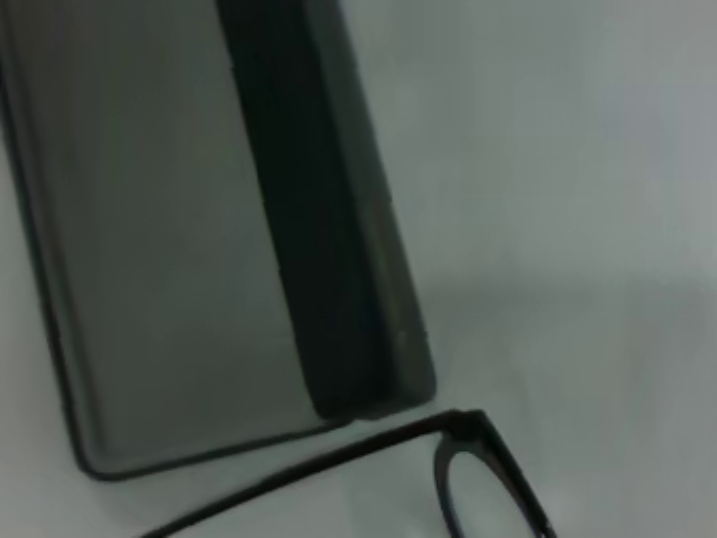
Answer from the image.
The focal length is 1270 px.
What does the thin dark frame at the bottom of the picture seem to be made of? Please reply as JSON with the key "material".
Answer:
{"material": "plastic"}
For this image, determine the depth of point (211, 45). (in cm)
Answer:
33 centimetres
What's the camera depth reading for point (456, 138) (cm)?
Answer:
34 centimetres
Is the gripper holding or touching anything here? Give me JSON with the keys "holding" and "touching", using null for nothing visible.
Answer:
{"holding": null, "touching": null}
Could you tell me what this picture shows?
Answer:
A slightly blurry view of a dark, oblong case-like object with a grey panel, next to what looks like a pair of black-framed glasses, on a pale, smooth surface.
How far from the camera would you say point (136, 374) is (cm)?
Answer:
31 centimetres
Where along the depth axis is the case seen at (178, 114), counting from the camera (cm)?
Answer:
32 centimetres
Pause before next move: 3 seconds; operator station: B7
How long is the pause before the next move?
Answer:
The pause is 3 seconds.
